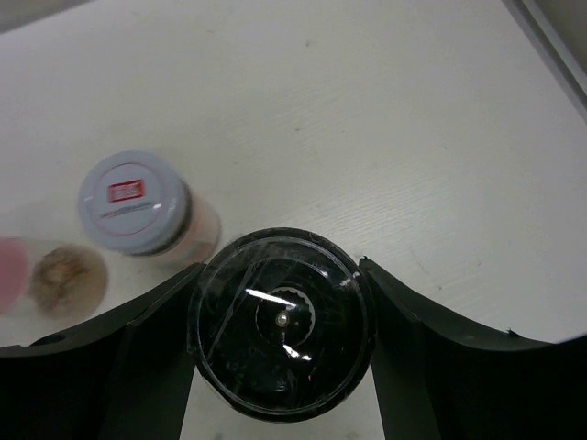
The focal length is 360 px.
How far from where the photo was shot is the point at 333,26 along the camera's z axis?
0.344m

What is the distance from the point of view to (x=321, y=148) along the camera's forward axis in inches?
12.36

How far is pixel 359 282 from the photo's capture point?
0.115m

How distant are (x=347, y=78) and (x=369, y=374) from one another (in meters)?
0.253

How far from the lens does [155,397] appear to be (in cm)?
9.3

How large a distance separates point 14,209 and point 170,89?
175mm

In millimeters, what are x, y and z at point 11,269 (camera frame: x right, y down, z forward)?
(-166, 27, 209)

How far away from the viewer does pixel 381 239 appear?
0.292 meters

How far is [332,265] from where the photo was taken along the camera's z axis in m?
0.115

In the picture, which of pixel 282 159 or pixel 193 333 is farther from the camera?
pixel 282 159

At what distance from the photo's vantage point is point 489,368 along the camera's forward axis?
0.159ft

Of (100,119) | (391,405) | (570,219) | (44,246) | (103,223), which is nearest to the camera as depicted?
(391,405)

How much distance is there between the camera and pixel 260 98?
12.98 inches

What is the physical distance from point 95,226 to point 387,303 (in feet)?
0.581

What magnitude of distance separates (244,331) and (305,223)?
0.192 metres

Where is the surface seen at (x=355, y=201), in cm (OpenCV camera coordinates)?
(5.0, -1.8, 30.1)

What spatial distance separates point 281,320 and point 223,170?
22.4 cm

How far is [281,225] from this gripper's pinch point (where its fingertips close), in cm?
15.7

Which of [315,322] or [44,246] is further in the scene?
[44,246]

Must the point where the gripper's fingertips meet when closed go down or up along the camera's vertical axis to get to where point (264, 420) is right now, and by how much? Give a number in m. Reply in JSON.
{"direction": "down", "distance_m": 0.040}

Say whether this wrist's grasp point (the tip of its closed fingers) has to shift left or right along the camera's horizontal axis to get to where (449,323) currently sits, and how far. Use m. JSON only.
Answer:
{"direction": "right", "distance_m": 0.040}

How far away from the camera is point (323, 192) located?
30.4 centimetres

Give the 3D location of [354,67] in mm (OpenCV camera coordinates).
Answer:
(55, -144, 332)

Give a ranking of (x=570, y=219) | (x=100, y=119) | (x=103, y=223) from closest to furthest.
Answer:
(x=103, y=223) → (x=570, y=219) → (x=100, y=119)

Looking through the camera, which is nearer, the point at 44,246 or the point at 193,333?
the point at 193,333

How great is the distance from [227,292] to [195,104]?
264mm

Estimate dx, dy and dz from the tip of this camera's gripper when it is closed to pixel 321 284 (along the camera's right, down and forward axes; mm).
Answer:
(13, 0, -35)
